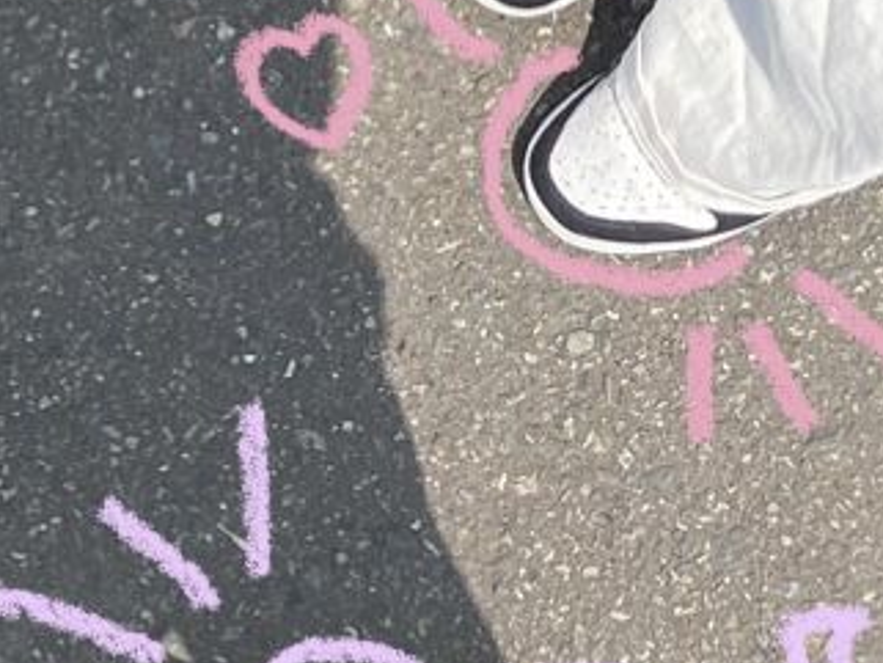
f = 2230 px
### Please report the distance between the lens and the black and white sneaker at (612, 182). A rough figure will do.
1.12 m

